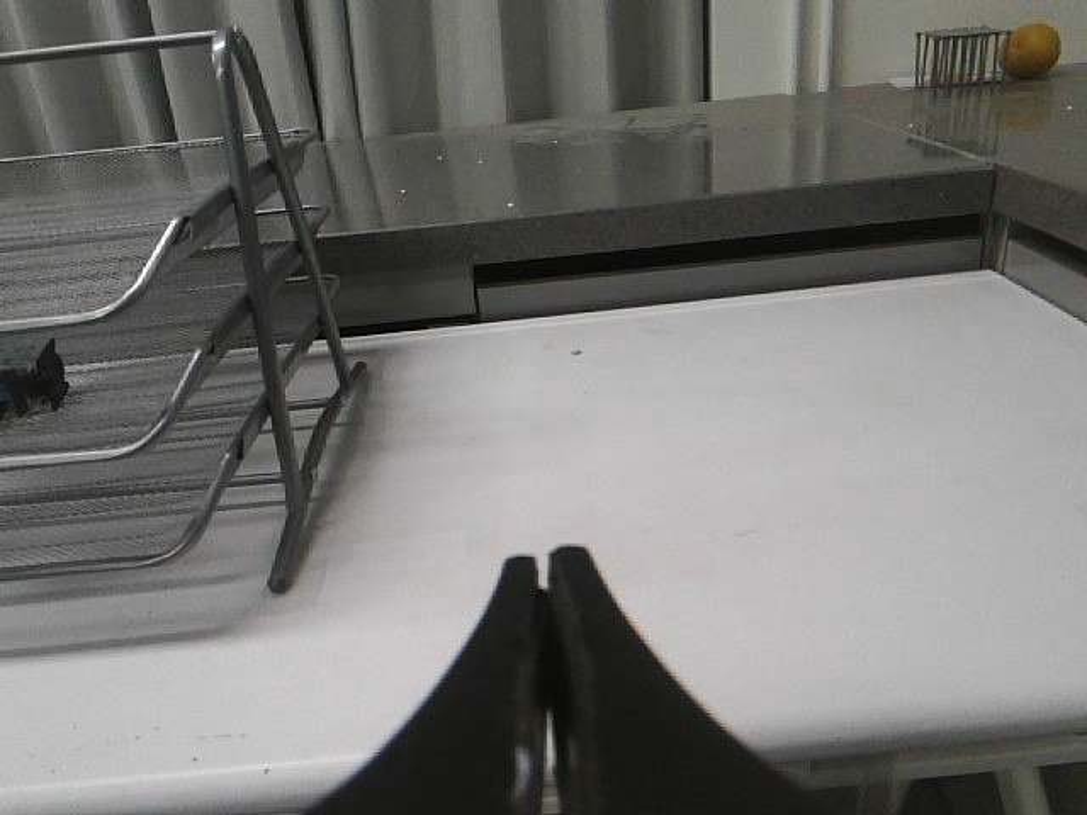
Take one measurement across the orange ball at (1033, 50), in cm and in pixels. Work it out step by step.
Physical size ~ 7.4 cm
Edge pixels: (1004, 50), (1060, 50)
Apparent size = 1060 - 1004 = 56 px
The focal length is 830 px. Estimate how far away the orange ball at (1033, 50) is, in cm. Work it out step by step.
Distance = focal length * physical size / apparent size = 830 * 7.4 / 56 = 109.7 cm
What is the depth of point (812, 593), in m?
0.394
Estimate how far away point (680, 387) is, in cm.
59.8
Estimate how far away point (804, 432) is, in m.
0.528
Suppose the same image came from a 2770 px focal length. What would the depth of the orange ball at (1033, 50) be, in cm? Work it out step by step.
Distance = focal length * physical size / apparent size = 2770 * 7.4 / 56 = 366.0 cm
